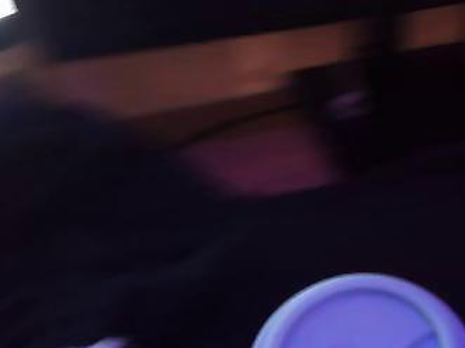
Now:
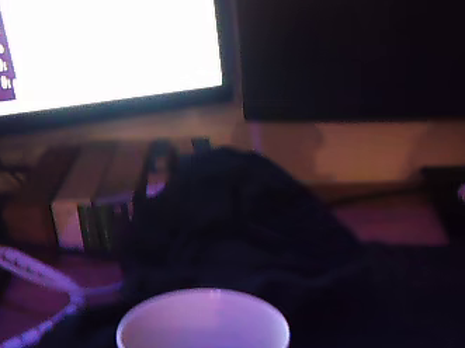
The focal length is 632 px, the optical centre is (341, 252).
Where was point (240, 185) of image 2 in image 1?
[62, 154]
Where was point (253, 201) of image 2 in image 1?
[83, 171]
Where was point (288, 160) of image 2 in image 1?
[128, 88]
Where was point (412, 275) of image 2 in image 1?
[295, 235]
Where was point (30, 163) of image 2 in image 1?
out of view
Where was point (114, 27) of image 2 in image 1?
out of view
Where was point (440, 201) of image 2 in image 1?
[316, 118]
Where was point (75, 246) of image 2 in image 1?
out of view
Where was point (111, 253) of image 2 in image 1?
out of view
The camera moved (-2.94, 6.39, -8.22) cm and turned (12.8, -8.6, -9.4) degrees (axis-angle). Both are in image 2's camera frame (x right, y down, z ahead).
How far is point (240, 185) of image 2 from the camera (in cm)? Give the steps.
Same point in image 1: (62, 154)
Lens distortion: small
Corrected for the turn = (62, 154) rotated by (-12.8, 8.6, 9.4) degrees = (179, 263)
Disparity in y = 263 - 185 = 78 px
Pixels from centre = 263 - 252 = 11 px
Depth = (focal length · move down - pixels from centre · move ahead) / disparity = (632 · 6.39 - 11 · (-8.22)) / 78 = (4038.48 - (-90.42)) / 78 = 4128.9 / 78 = 52.9 cm
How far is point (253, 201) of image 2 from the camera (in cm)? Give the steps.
Same point in image 1: (83, 171)
Lens distortion: small
Corrected for the turn = (83, 171) rotated by (-12.8, 8.6, 9.4) degrees = (194, 282)
Disparity in y = 282 - 201 = 81 px
Pixels from centre = 282 - 252 = 30 px
Depth = (focal length · move down - pixels from centre · move ahead) / disparity = (632 · 6.39 - 30 · (-8.22)) / 81 = (4038.48 - (-246.6)) / 81 = 4285.08 / 81 = 52.9 cm
